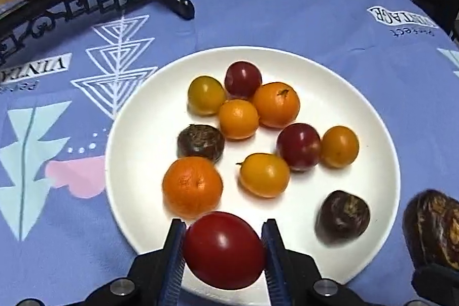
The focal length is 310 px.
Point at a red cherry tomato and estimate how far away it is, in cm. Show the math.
Location: (222, 249)
Endpoints: (194, 222), (254, 282)
Size in pixels = √((254 − 194)² + (282 − 222)²) = 85 px
Physical size ≈ 3.0 cm
Depth = focal length × physical size ÷ size in pixels = 310 × 3.0 ÷ 85 = 10.9 cm
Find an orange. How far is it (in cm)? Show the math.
Location: (191, 183)
Endpoints: (164, 198), (218, 174)
Size in pixels = √((218 − 164)² + (198 − 174)²) = 59 px
Physical size ≈ 4.4 cm
Depth = focal length × physical size ÷ size in pixels = 310 × 4.4 ÷ 59 = 23.1 cm
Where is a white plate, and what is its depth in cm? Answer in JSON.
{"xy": [140, 151], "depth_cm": 26.9}
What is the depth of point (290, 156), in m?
0.252
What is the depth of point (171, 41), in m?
0.381
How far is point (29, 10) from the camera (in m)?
0.302
